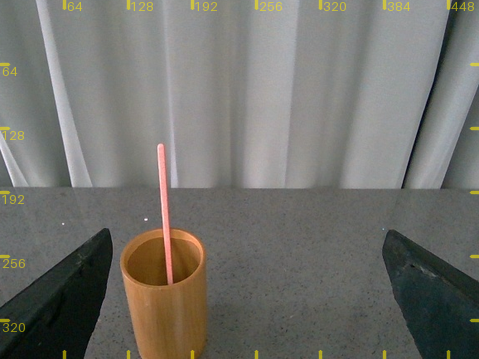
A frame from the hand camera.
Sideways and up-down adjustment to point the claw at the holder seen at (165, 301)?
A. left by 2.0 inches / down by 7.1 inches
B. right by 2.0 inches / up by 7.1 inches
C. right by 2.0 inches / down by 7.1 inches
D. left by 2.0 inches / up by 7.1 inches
A
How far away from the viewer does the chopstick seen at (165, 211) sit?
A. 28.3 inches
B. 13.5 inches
B
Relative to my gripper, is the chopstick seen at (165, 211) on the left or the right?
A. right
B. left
B
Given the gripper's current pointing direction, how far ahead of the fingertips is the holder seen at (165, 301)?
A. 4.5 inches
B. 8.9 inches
A
